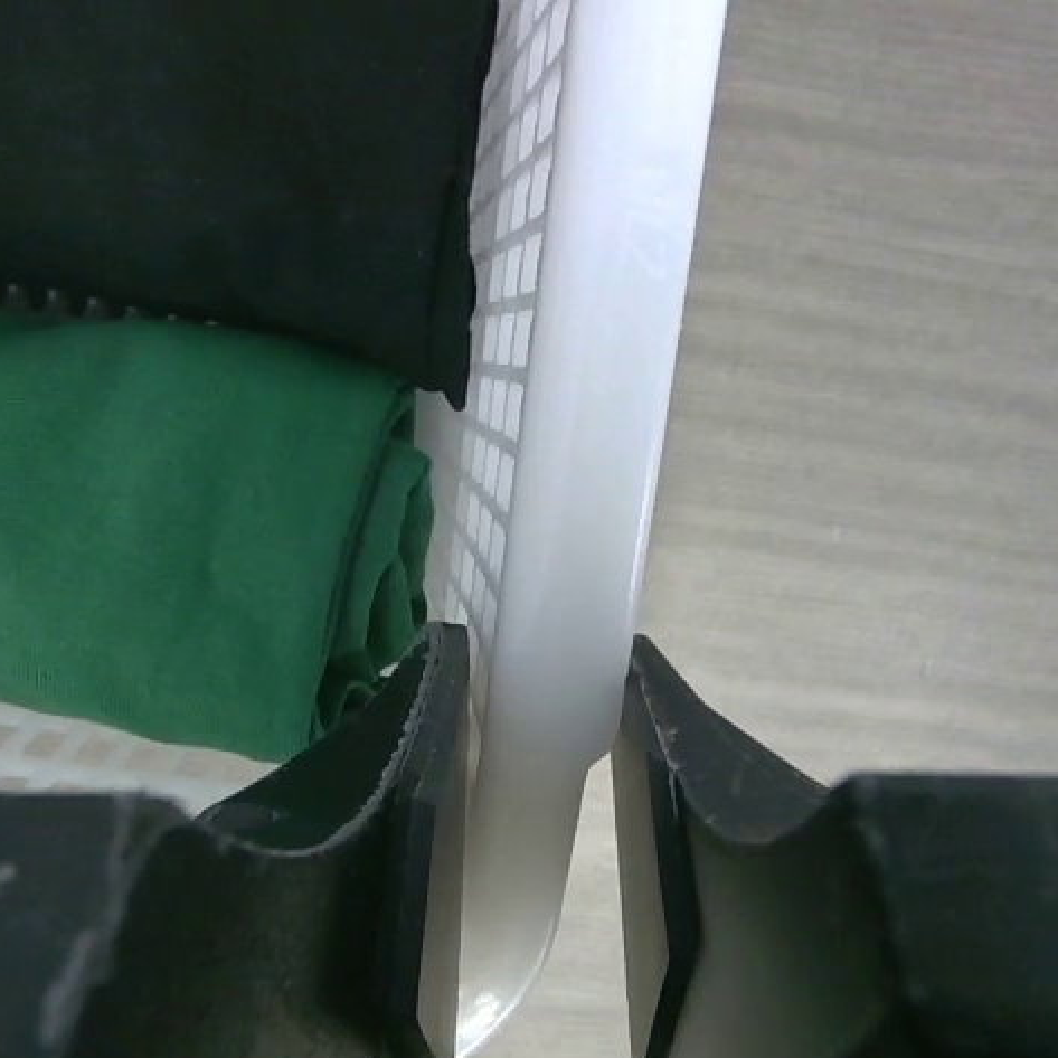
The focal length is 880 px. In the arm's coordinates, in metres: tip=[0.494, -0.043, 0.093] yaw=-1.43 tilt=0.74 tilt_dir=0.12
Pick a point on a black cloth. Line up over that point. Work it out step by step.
Black cloth: pixel (235, 162)
Where the gripper would land: (543, 649)
Gap right in the image ≈ -0.067 m
Gap up in the image ≈ 0.095 m
Image right, in the arm's axes = (cos(yaw), sin(yaw)) = (cos(-1.43), sin(-1.43)) = (0.140, -0.990)
Image up, in the arm's axes = (-sin(yaw), cos(yaw)) = (0.990, 0.140)
Move = gap right × image right + gap up × image up = -0.067 × (0.140, -0.990) + 0.095 × (0.990, 0.140) = (0.085, 0.080) m
Target = tip + move = (0.494, -0.043) + (0.085, 0.080) = (0.579, 0.037) m
Distance to move = √(0.085² + 0.080²) = 0.117 m
Lined up to begin with (within 0.02 m)? 0.117 ≥ 0.02, so no
